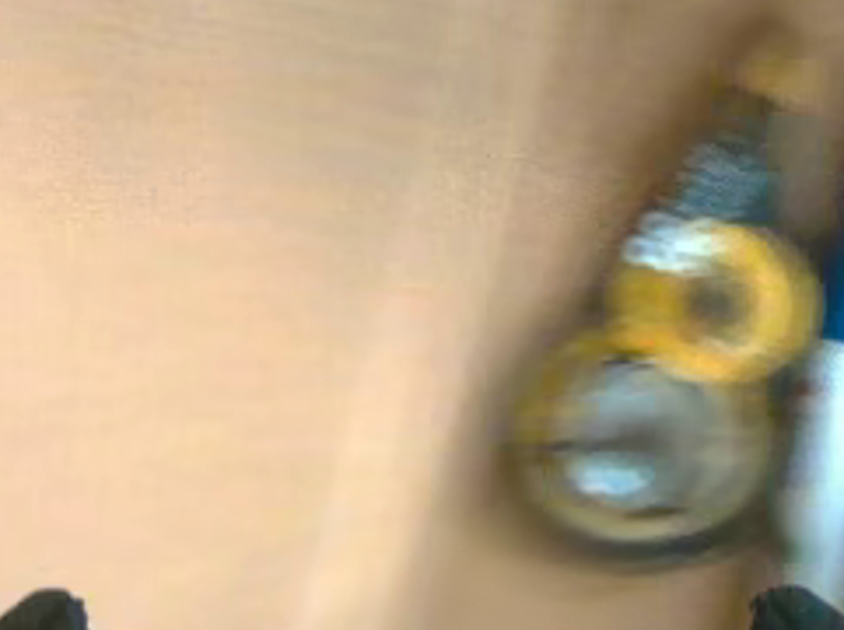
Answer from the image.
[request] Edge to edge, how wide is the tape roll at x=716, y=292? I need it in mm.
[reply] 37 millimetres
